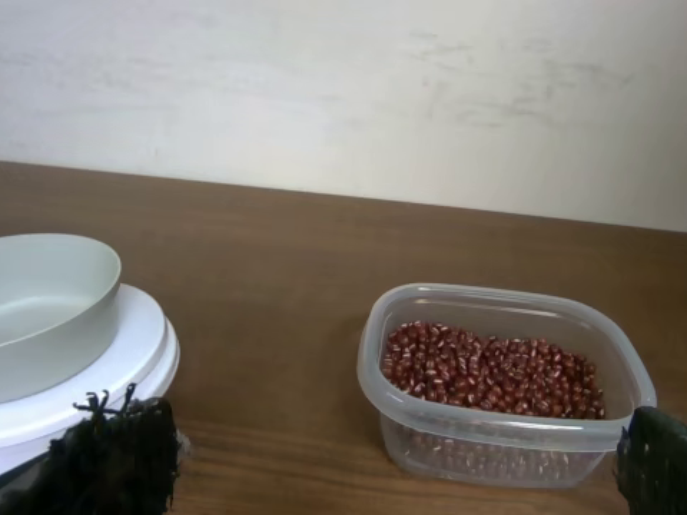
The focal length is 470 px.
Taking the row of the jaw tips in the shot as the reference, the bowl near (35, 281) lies above it.
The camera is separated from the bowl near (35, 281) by 12.1 in.
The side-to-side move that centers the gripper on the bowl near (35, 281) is 9.8 in to the left.
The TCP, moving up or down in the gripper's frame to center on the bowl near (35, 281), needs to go 2.8 in down.
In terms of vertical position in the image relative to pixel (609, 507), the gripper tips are further up.
